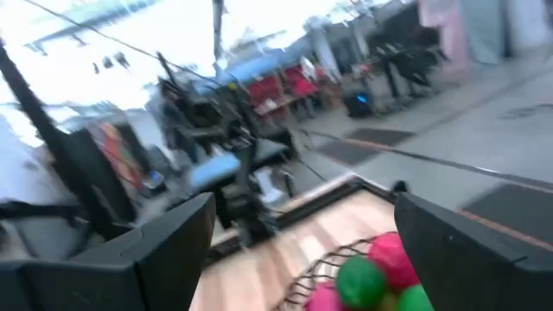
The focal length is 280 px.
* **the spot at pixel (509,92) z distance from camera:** 13.8 feet
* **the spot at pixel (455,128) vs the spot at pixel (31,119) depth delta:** 10.0 feet
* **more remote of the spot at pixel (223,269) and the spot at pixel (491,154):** the spot at pixel (491,154)
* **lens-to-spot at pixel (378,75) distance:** 19.8 feet
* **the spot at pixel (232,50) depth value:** 18.3 feet
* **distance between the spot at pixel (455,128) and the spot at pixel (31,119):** 13.9 feet
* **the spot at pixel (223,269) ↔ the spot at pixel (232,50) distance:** 17.9 feet
